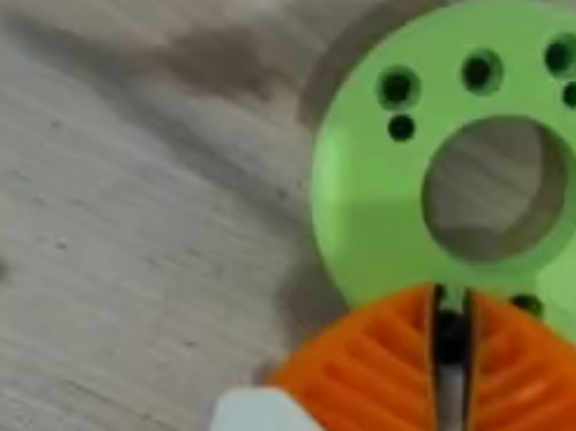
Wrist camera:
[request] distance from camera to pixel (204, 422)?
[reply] 0.229 m
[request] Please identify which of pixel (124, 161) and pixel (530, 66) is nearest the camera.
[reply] pixel (530, 66)
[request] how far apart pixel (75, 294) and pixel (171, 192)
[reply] 0.036 m
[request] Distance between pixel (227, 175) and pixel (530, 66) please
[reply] 0.079 m
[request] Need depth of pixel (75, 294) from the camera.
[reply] 0.227 m
